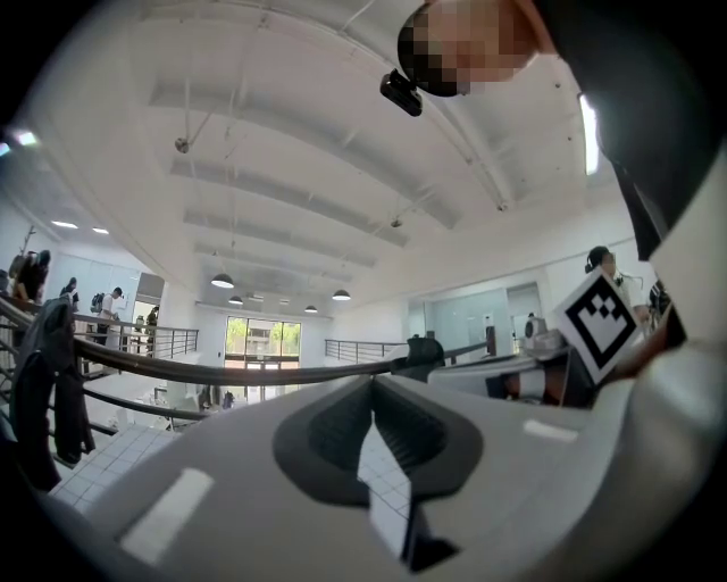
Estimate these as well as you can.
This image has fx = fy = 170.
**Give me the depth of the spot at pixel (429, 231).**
386.1 centimetres

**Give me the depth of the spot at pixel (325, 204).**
316.6 centimetres

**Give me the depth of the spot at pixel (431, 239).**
394.4 centimetres

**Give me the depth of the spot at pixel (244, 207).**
283.2 centimetres

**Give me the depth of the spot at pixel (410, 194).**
273.8 centimetres

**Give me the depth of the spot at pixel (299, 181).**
253.8 centimetres

